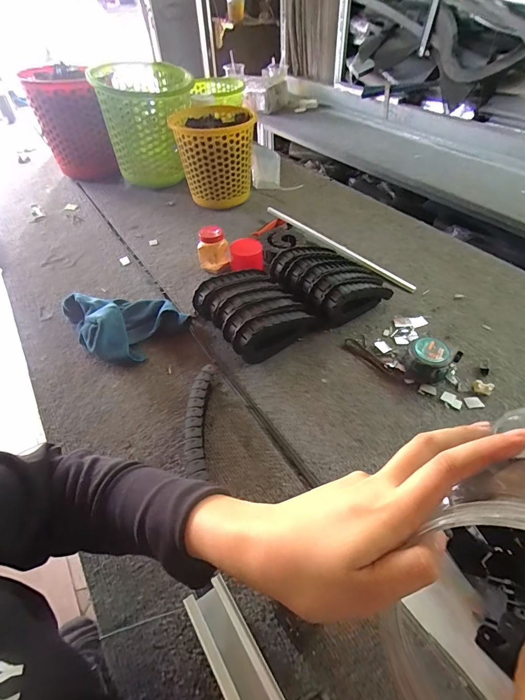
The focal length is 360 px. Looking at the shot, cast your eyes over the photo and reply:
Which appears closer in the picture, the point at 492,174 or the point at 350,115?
the point at 492,174

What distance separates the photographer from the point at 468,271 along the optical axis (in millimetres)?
731

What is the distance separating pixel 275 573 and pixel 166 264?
2.211ft

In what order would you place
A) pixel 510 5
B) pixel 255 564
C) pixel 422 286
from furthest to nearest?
1. pixel 510 5
2. pixel 422 286
3. pixel 255 564

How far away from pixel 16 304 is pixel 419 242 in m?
0.834

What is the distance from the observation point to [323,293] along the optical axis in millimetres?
587

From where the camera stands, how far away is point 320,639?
1.116 ft

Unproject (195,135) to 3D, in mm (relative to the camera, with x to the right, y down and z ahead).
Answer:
(-139, -449, 763)

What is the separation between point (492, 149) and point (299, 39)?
1.001 metres

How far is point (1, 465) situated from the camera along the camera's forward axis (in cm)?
29.6

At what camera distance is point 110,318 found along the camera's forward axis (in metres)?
0.592

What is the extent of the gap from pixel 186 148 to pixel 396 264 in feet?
1.686

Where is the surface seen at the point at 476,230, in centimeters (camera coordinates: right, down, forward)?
(83.8, -46.6, 142.6)

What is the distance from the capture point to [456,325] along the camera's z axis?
2.034 feet

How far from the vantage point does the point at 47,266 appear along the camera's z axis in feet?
2.572

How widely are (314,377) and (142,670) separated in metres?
0.376

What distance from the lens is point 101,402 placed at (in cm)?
53.1

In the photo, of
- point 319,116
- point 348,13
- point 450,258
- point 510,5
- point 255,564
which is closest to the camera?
point 255,564

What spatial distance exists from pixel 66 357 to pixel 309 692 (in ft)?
1.753

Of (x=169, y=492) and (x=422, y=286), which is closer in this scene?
(x=169, y=492)

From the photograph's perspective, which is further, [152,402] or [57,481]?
[152,402]

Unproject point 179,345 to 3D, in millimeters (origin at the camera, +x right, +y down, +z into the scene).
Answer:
(-137, -8, 598)

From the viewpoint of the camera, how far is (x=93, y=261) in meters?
0.790
